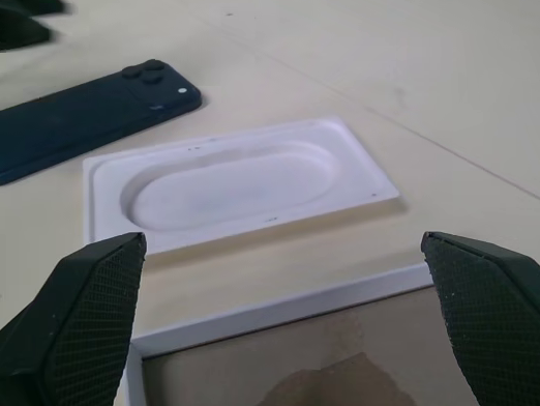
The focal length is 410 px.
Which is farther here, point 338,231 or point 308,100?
point 308,100

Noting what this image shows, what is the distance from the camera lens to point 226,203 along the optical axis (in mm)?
229

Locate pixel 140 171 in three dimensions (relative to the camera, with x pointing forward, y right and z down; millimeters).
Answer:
(238, -77, -19)

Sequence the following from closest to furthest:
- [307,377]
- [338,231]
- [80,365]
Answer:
[80,365] < [307,377] < [338,231]

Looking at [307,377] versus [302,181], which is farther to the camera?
[302,181]

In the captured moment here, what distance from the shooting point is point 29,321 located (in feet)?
0.20

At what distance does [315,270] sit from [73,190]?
14.8 centimetres

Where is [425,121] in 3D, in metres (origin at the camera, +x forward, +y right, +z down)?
(0.284, 0.105, -0.055)

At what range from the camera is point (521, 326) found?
0.07m

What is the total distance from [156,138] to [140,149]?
0.02 m

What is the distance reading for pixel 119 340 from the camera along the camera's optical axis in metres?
0.08

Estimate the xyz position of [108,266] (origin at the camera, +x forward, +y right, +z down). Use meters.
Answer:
(0.074, -0.030, 0.012)

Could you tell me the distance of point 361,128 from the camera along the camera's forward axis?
27.8cm

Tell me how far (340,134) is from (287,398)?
0.565 ft

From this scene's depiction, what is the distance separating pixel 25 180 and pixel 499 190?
0.28 metres

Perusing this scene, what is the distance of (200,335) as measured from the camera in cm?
16.0

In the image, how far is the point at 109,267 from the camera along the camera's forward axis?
7.5cm

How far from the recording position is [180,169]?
9.74 inches

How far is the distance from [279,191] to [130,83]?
15.7cm

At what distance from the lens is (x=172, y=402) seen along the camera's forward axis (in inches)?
5.77

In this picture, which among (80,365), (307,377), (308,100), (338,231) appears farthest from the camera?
(308,100)

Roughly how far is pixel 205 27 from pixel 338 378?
1.139 ft

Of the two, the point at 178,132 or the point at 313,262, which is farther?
the point at 178,132
